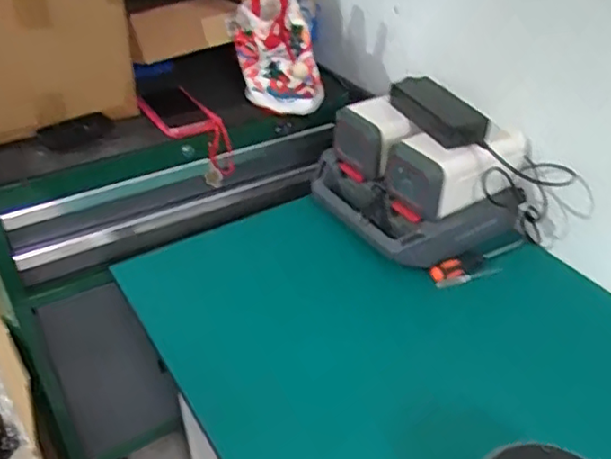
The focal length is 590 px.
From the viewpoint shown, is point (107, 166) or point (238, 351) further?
point (238, 351)

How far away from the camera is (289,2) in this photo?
989 mm

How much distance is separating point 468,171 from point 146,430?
884 millimetres

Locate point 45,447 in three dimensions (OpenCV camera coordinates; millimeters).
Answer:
(-540, 452, 1228)

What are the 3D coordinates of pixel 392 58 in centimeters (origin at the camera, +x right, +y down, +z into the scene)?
(17.3, -34.0, 118.0)

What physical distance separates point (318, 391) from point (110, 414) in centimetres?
47.3

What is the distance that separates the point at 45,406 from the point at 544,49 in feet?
4.112

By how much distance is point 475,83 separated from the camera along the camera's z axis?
4.168 ft

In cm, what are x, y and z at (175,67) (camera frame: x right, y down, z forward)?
(-23.1, -28.6, 105.0)

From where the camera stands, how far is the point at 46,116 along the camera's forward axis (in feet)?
3.712

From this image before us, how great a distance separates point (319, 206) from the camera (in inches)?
39.70

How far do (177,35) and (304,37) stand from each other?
0.243 m

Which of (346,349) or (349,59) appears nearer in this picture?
(346,349)

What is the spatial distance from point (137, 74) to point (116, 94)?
0.120 m

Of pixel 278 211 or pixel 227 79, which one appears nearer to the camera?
pixel 278 211

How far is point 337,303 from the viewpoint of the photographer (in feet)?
3.336

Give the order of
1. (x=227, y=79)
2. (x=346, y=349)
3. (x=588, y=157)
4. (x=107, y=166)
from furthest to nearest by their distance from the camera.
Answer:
1. (x=588, y=157)
2. (x=227, y=79)
3. (x=346, y=349)
4. (x=107, y=166)

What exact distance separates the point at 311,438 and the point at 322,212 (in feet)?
1.296

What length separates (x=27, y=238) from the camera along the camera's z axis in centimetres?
89.4

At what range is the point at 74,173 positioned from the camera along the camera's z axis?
869mm

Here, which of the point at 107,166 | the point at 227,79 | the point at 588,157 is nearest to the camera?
the point at 107,166

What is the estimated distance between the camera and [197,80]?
110.7cm

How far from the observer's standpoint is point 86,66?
0.973 m
